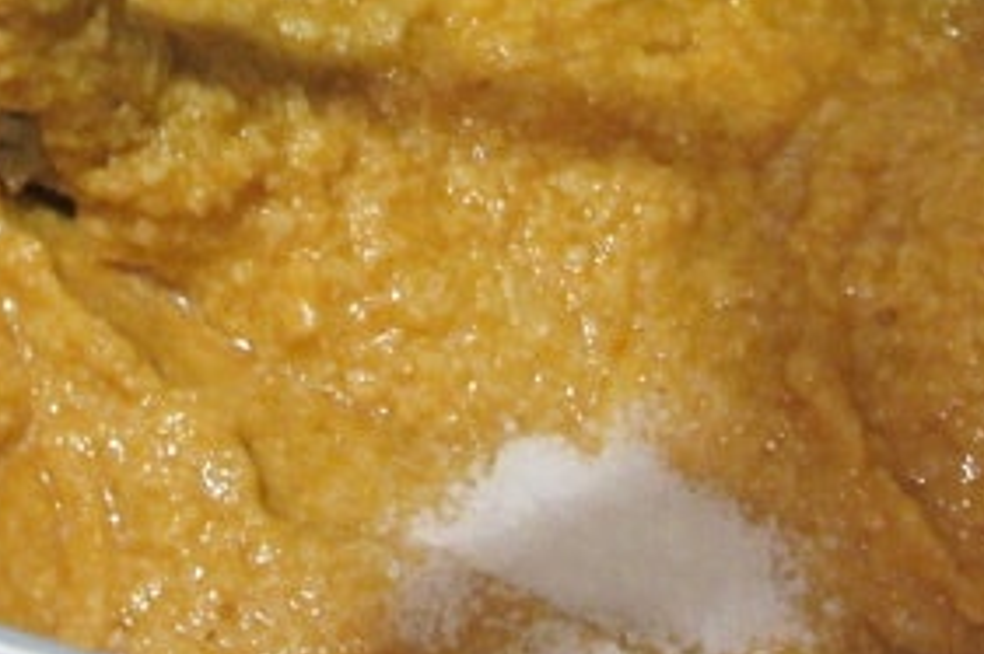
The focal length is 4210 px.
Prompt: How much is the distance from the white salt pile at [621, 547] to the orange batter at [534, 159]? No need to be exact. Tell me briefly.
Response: Close to 43 mm.

